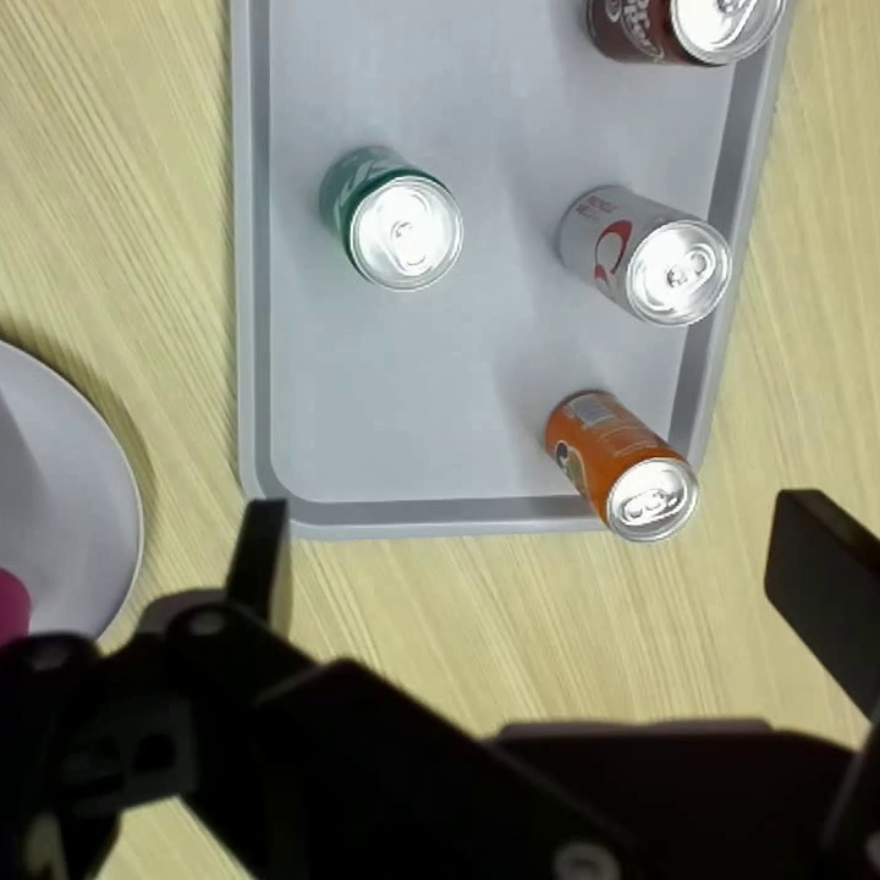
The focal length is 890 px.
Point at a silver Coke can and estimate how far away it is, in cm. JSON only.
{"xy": [599, 238], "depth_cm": 47.4}
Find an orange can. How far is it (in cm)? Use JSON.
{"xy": [611, 457], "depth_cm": 50.1}
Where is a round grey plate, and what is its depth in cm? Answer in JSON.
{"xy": [67, 489], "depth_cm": 55.2}
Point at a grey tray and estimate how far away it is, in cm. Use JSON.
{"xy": [428, 403], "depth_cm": 56.5}
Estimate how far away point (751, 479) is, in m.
0.62
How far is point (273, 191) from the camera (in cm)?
50.1
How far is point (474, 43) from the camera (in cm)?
48.5
